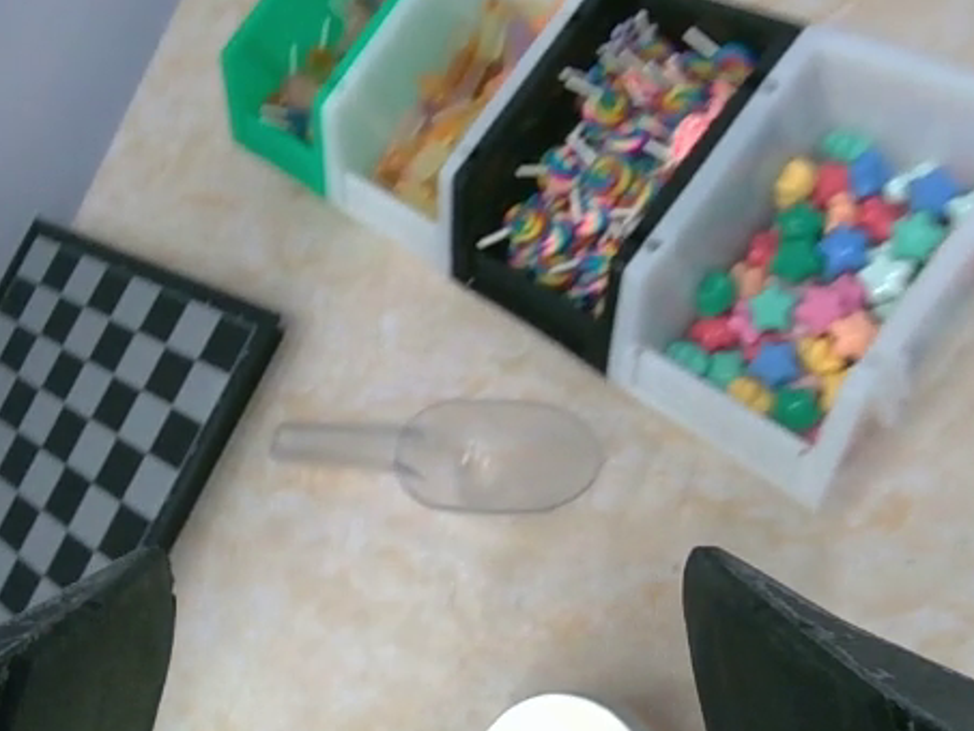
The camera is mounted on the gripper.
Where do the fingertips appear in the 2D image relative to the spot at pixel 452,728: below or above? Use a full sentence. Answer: In the 2D image, the fingertips are above the spot at pixel 452,728.
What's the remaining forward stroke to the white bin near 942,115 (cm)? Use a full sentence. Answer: The white bin near 942,115 lies ahead of the gripper tips, along the gripper axis, by 27.9 cm.
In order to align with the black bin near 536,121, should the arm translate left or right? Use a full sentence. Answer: Compared with the jaws, the black bin near 536,121 is off to the right.
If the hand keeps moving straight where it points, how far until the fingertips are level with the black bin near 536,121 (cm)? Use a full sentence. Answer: In the gripper's forward direction, the gap from the tips to the black bin near 536,121 measures 37.3 cm.
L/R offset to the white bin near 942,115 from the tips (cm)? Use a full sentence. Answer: The left-right offset of the white bin near 942,115 with respect to the end effector is 21.5 cm right.
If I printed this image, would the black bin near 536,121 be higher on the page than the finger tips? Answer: Yes.
